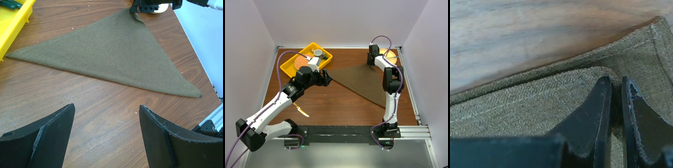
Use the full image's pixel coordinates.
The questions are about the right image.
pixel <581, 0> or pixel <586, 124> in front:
Pixel <586, 124>
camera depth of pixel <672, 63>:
15.7 cm
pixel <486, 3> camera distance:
16.3 cm
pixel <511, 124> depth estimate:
17.8 cm
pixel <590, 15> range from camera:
15.8 cm
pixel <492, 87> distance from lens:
17.3 cm
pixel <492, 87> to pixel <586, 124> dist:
9.4 cm
